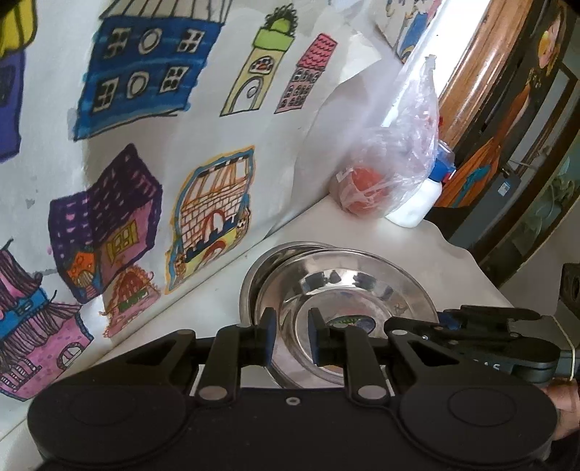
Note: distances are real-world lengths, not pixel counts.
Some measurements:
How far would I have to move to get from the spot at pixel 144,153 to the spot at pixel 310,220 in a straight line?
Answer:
0.261 m.
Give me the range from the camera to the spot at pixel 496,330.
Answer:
0.172 m.
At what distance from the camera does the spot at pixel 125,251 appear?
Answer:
0.113 m.
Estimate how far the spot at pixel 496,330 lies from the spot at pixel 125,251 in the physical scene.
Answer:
0.267 m.
